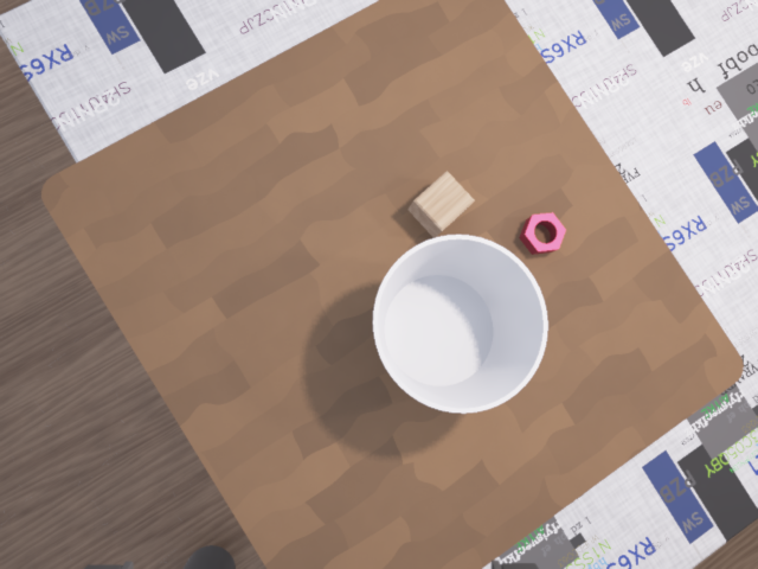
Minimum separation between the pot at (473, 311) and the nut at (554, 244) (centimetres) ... 4
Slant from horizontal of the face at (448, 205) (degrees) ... 0
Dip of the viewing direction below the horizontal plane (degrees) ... 80
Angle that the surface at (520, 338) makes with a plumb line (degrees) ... 11
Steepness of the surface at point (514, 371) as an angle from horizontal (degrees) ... 80
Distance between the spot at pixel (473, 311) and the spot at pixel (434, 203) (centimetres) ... 8
